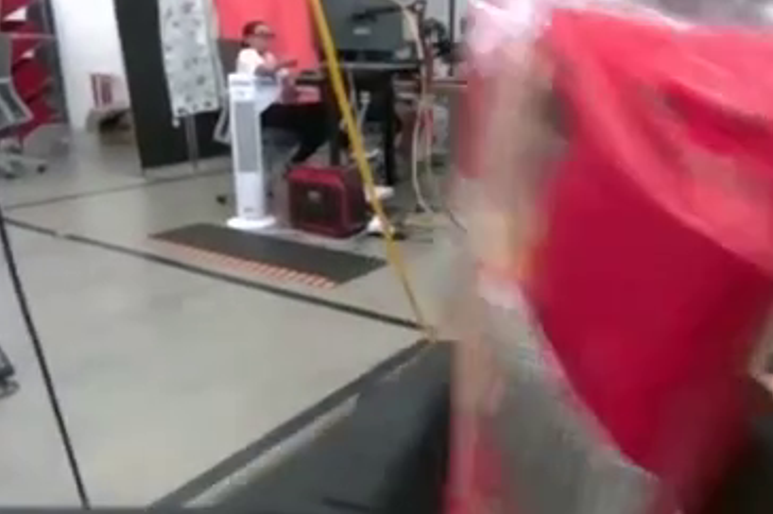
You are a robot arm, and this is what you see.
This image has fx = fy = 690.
The distance separating the popcorn bag located at x=670, y=56 from the fingertips is 56 mm.
